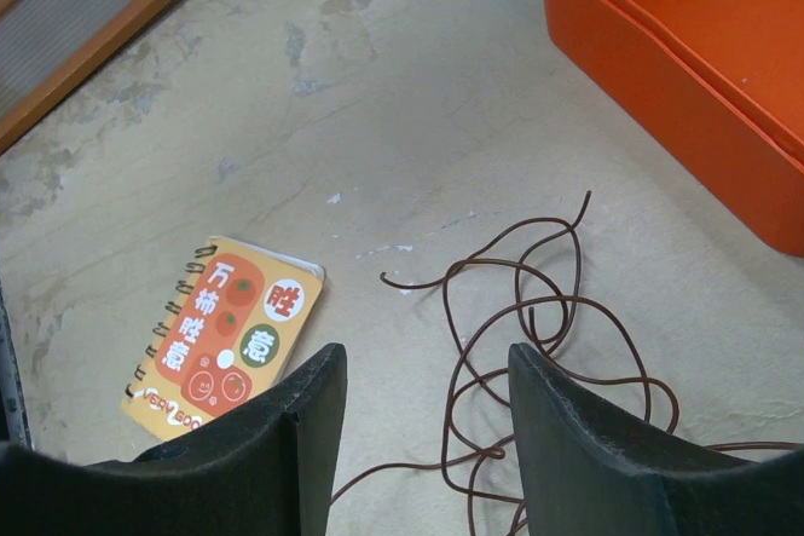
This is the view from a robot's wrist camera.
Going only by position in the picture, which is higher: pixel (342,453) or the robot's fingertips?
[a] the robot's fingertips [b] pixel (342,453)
a
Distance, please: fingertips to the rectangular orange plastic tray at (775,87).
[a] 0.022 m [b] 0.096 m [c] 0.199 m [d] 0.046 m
c
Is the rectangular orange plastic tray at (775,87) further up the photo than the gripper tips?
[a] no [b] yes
b
